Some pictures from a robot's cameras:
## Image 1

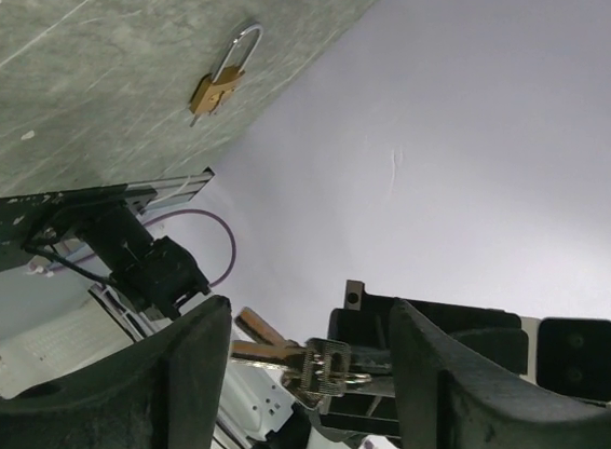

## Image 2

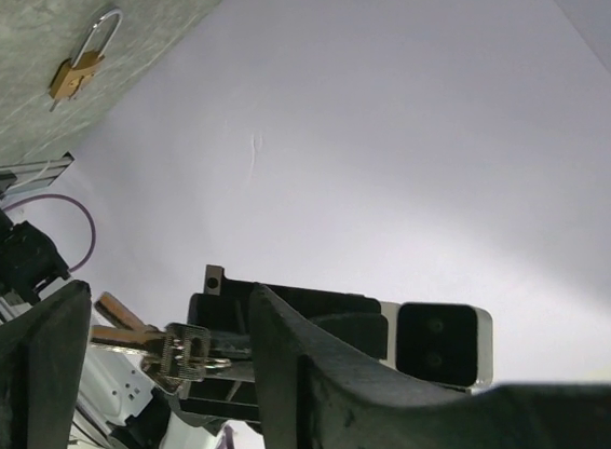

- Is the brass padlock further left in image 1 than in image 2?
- no
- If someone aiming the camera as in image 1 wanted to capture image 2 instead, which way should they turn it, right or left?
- right
